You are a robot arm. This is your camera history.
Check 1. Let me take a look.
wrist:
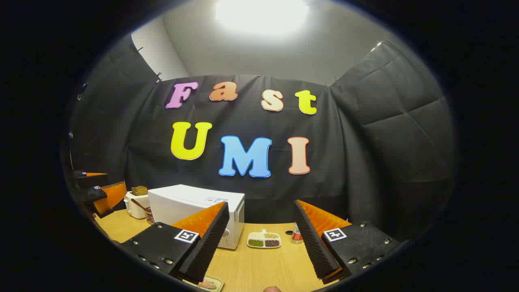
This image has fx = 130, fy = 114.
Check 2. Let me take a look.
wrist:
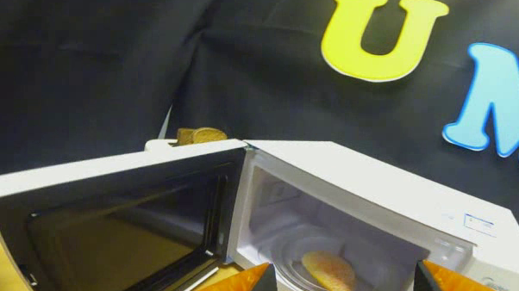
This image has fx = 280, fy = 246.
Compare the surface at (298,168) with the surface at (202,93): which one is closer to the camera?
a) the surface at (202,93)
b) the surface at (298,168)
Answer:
b
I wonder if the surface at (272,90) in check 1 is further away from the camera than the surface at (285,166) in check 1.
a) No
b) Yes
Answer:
b
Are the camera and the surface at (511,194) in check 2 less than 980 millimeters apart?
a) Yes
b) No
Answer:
a
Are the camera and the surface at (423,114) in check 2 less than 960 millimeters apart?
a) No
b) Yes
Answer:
b
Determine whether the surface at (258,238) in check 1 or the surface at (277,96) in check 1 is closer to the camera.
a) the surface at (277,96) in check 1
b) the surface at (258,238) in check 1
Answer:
b
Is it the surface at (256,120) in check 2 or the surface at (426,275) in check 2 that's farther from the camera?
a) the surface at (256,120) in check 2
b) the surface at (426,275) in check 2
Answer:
a
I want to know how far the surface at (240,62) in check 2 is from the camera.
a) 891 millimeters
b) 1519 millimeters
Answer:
a
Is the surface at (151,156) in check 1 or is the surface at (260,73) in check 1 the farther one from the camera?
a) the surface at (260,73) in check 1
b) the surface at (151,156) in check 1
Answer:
a
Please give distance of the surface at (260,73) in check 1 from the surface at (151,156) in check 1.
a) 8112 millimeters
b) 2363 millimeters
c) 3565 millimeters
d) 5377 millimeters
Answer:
b
